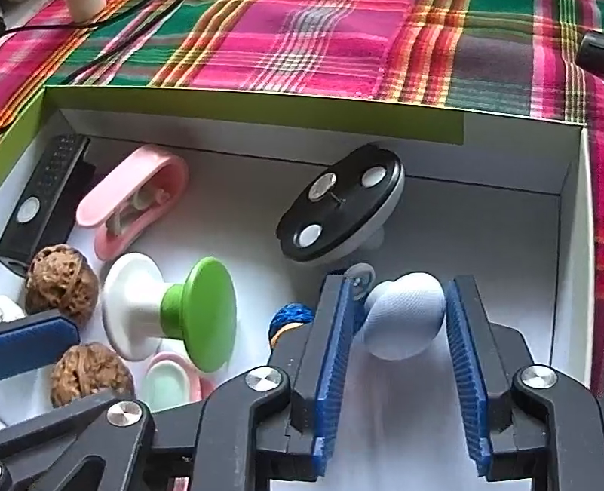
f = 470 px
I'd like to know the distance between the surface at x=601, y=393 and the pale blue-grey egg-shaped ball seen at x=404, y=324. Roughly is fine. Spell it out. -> Six centimetres
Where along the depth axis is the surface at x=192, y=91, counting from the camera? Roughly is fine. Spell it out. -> Sixteen centimetres
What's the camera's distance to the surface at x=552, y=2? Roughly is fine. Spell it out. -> Twenty centimetres
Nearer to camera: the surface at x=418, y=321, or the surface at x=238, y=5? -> The surface at x=418, y=321
